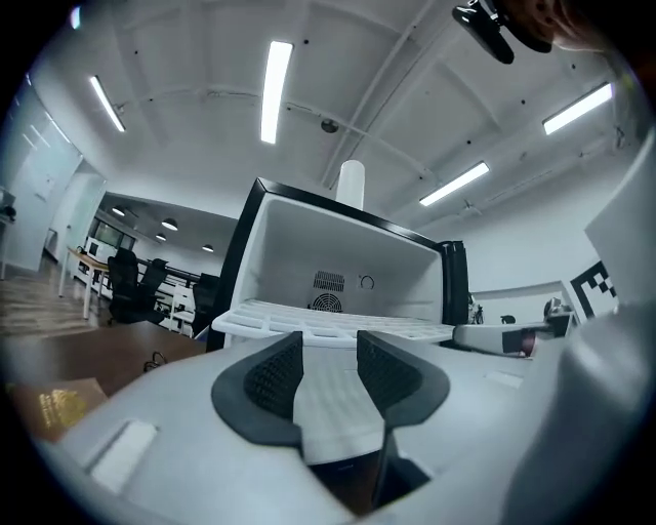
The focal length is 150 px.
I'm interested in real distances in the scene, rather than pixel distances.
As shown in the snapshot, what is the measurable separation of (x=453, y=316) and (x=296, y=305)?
355mm

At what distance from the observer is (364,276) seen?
0.460 m

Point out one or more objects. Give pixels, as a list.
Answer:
- shelf (338, 327)

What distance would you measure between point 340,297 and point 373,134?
227.2 centimetres

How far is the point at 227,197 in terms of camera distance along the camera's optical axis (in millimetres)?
2175

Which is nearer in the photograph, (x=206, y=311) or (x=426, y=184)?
(x=206, y=311)

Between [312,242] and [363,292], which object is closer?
[312,242]

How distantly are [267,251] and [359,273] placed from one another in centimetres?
27.5

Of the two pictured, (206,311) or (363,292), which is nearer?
(363,292)

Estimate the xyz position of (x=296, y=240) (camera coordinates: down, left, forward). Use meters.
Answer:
(-0.037, 0.067, 0.309)

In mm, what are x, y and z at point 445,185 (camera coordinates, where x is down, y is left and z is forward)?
(-1045, -1640, 1764)

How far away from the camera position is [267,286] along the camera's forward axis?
35.8 cm

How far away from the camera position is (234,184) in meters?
2.245

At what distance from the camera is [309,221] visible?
248mm

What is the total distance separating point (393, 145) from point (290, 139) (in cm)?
157.1

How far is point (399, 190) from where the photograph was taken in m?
2.696

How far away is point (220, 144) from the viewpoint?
2024 mm

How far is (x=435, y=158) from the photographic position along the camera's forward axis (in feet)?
6.168
